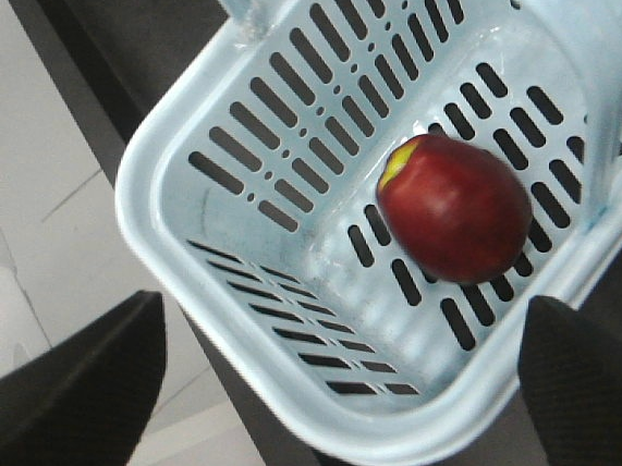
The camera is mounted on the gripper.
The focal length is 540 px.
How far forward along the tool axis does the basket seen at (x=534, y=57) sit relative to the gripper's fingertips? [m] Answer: 0.251 metres.
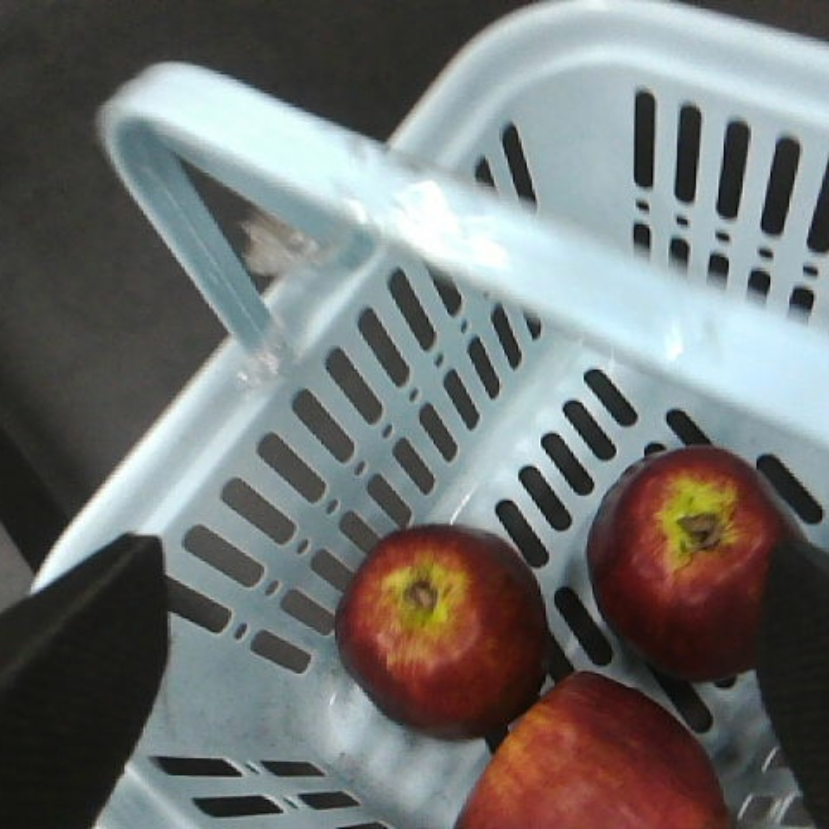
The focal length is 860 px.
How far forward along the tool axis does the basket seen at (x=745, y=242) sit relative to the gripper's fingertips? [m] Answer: 0.200 metres.
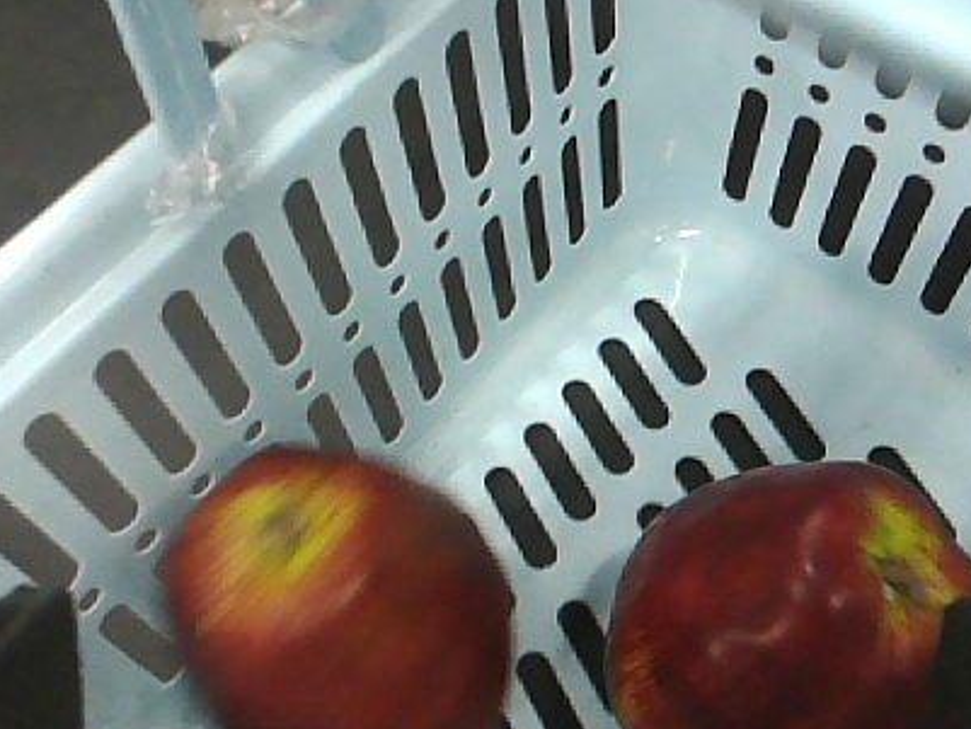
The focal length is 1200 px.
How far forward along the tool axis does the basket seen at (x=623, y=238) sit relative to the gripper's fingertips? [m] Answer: 0.254 metres.
